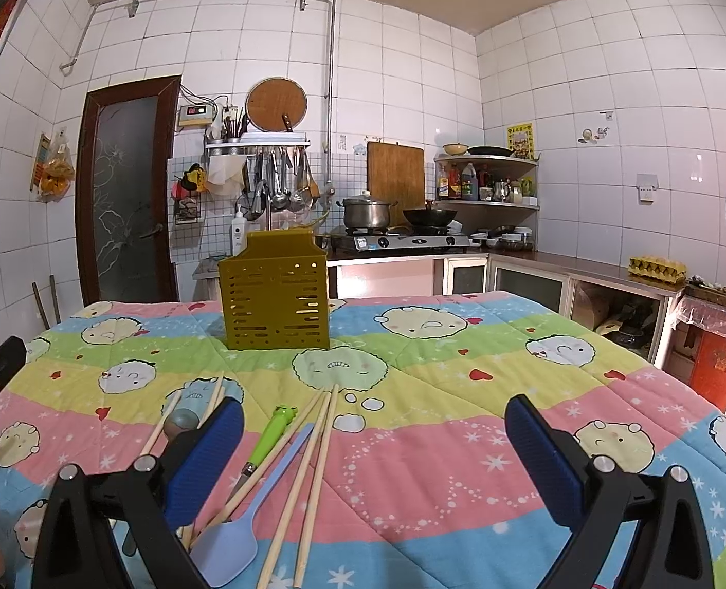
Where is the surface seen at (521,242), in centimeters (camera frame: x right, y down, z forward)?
(102.4, -34.5, 186.2)

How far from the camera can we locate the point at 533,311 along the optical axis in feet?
1.654

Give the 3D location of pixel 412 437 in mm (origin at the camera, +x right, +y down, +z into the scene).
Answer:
(40, 118, 241)

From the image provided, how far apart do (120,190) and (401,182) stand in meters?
1.772

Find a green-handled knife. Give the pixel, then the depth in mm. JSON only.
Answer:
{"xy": [271, 437], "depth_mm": 238}

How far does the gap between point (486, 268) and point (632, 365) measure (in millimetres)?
1514

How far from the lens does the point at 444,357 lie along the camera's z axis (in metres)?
0.380

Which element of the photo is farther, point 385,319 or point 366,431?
point 385,319

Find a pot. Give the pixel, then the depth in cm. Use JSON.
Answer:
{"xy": [364, 214], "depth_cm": 156.0}

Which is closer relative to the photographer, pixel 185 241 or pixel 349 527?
pixel 349 527

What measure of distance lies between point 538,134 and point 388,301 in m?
2.023

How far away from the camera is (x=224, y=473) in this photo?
0.193 metres

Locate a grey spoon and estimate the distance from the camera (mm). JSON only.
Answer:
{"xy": [182, 422], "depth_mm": 238}

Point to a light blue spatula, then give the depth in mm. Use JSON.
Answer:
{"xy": [235, 543], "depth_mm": 133}

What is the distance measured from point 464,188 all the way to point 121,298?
7.627 ft

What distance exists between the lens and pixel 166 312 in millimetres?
573

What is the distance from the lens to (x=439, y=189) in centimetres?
213.2

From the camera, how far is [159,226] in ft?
4.822

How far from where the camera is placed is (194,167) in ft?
4.530

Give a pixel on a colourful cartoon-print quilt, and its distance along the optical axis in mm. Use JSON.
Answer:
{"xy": [474, 419], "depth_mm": 255}

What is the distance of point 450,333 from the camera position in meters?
0.451

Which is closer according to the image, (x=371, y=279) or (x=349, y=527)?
(x=349, y=527)

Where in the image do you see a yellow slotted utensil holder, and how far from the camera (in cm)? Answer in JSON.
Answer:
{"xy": [275, 301], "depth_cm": 41.9}
